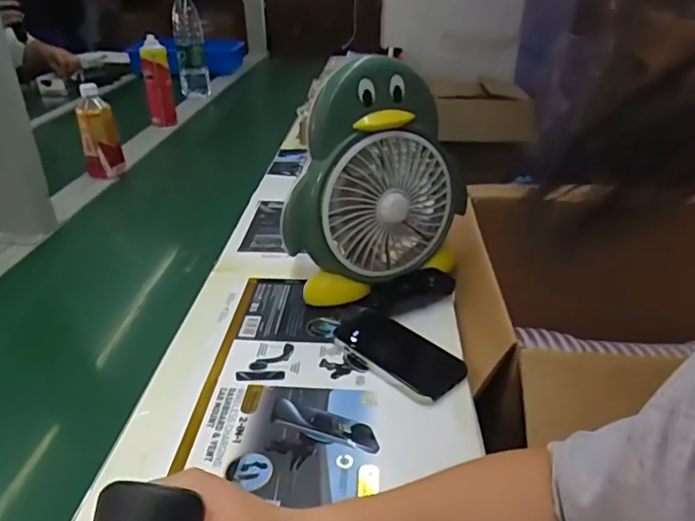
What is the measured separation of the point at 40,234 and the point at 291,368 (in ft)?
1.855

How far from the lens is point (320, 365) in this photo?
0.618 metres

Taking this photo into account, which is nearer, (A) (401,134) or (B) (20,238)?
(A) (401,134)

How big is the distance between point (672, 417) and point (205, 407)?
439 millimetres

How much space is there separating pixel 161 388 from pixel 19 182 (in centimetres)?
51.2

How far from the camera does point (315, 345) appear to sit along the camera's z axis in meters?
0.648

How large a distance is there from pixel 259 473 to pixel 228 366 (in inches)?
5.90

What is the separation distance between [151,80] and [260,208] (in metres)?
0.720

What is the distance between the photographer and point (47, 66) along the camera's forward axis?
79.02 inches

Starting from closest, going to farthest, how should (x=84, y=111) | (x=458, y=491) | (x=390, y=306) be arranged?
(x=458, y=491) → (x=390, y=306) → (x=84, y=111)

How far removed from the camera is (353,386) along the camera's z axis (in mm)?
593

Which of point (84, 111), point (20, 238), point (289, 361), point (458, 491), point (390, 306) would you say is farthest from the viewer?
point (84, 111)

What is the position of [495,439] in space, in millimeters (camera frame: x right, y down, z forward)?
(153, 185, 571)

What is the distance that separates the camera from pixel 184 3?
1827 mm

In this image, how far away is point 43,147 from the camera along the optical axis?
226.2 cm

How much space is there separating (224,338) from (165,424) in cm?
13.0

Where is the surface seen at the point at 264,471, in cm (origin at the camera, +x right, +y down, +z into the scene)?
(-7.4, 18.7, 49.1)

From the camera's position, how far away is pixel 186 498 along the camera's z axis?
0.315 metres

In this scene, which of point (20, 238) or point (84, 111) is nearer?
point (20, 238)

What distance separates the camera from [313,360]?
0.625 meters

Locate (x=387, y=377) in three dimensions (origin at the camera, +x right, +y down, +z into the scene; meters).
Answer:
(0.043, 0.125, 0.589)

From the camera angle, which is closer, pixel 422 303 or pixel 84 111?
pixel 422 303

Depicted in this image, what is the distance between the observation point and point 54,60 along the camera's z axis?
2005 mm
